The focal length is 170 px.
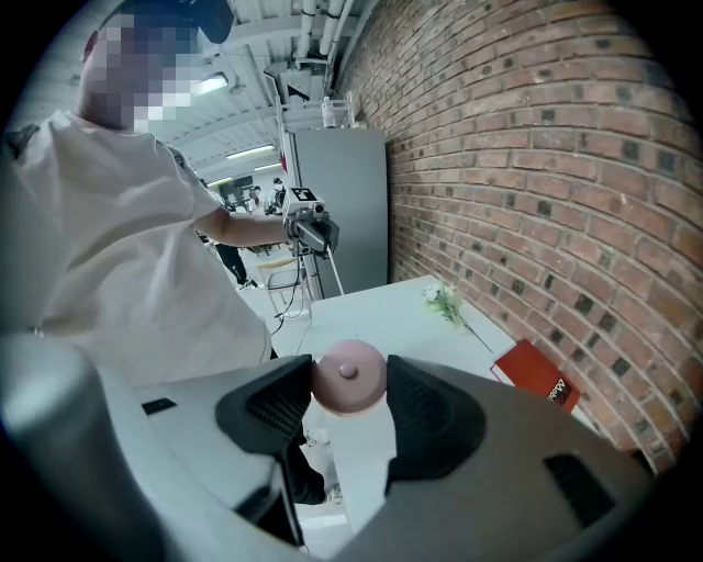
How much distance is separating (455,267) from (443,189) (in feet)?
1.087

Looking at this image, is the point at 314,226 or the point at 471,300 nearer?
the point at 314,226

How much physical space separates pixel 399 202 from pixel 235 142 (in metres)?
4.621

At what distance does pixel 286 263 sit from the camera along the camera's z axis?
1340 millimetres

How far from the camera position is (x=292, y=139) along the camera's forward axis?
662mm

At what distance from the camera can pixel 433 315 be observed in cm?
56.3

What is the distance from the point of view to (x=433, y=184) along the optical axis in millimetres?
637

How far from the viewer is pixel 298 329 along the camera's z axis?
1617 millimetres

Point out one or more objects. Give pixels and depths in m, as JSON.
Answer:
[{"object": "round pink case", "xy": [348, 378], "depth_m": 0.090}]

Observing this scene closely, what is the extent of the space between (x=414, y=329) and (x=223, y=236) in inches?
25.82

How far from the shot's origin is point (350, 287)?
46.04 inches

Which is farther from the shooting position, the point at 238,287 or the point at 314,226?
the point at 238,287

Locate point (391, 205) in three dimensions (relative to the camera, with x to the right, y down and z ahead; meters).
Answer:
(0.260, -0.488, 1.047)

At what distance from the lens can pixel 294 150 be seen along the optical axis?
2.276ft

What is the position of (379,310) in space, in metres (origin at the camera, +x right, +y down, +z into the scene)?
(0.102, 0.122, 0.623)

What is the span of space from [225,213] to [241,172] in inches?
191.90

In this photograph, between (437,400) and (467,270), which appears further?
(467,270)

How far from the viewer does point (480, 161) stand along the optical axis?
15.29 inches
